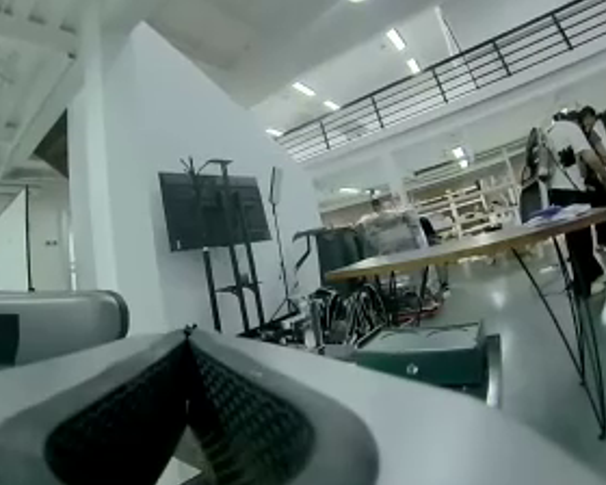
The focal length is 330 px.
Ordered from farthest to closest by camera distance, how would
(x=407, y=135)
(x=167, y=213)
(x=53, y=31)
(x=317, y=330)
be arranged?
(x=407, y=135) > (x=167, y=213) > (x=53, y=31) > (x=317, y=330)

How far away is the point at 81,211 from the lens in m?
1.911

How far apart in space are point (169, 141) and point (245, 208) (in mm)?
980

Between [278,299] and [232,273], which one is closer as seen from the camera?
[232,273]

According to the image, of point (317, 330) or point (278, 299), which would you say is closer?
point (317, 330)

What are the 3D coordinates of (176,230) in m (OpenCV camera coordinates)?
(-0.992, -0.072, 2.482)

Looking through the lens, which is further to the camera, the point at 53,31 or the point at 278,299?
the point at 278,299

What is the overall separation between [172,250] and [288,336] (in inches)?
47.92

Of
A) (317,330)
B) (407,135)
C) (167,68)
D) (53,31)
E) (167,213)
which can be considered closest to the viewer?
(317,330)

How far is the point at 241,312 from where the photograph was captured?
2806 millimetres

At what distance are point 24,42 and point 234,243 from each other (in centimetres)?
232.1

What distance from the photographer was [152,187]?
2480 mm

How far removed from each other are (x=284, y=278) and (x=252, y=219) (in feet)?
2.790

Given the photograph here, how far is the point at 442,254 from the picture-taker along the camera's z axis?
1148 millimetres

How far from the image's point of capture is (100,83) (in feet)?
4.332

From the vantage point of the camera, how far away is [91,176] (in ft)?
4.533

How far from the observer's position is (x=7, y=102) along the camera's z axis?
1.930m

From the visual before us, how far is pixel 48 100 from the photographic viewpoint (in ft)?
6.001

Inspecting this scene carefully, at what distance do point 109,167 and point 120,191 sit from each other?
0.424 ft

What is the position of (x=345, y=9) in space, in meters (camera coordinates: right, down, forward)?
(1.153, -4.637, 5.870)

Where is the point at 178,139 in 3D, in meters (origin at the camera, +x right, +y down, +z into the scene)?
(-1.172, -0.981, 2.883)

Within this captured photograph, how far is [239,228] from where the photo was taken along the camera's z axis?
118.65 inches

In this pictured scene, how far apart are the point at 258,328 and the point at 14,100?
3119 mm
